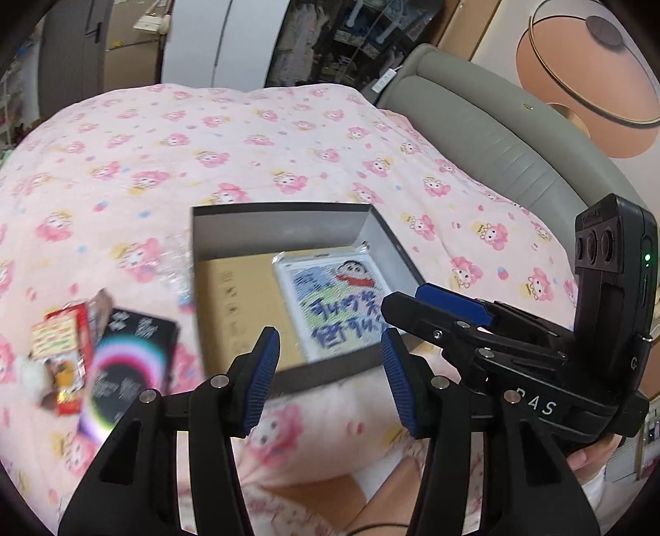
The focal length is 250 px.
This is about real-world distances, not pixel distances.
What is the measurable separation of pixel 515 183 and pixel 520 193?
42 millimetres

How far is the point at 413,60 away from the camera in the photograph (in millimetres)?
968

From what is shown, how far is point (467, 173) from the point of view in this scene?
31.90 inches

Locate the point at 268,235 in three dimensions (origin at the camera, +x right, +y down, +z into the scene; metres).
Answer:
(-0.093, -0.050, 0.382)

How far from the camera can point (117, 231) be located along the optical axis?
0.32 metres

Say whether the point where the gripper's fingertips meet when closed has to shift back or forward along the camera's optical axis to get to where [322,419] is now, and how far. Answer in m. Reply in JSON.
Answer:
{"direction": "forward", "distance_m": 0.131}

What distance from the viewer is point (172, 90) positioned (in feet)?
2.20

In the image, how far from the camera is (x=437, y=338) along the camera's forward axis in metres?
0.11

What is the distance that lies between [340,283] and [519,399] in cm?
31.9

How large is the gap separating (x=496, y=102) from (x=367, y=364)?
1.09 meters

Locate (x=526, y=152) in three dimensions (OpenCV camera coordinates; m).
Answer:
(0.712, -0.415, 0.629)

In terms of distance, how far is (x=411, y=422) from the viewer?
6.5cm

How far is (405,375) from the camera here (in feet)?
0.26

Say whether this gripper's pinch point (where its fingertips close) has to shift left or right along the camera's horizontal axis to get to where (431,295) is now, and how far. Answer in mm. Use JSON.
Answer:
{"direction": "right", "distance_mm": 74}

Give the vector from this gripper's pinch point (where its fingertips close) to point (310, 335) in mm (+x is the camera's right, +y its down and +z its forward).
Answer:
(-22, 50, 178)

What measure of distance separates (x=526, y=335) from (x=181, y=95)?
1.14 metres

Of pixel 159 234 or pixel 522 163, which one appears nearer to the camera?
pixel 159 234

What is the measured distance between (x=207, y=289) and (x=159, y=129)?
0.58 m

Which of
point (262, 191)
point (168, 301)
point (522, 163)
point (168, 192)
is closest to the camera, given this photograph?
point (168, 301)

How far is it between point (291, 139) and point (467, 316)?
0.71 m

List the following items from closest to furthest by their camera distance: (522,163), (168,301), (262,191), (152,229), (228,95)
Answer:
1. (168,301)
2. (152,229)
3. (262,191)
4. (522,163)
5. (228,95)

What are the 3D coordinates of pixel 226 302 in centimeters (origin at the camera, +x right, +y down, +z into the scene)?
(-13.6, 4.6, 31.5)

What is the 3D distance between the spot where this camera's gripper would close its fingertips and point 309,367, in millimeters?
112

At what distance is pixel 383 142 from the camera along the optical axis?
29.16 inches

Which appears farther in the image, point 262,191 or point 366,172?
point 366,172

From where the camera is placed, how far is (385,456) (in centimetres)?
26.0

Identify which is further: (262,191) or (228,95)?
(228,95)
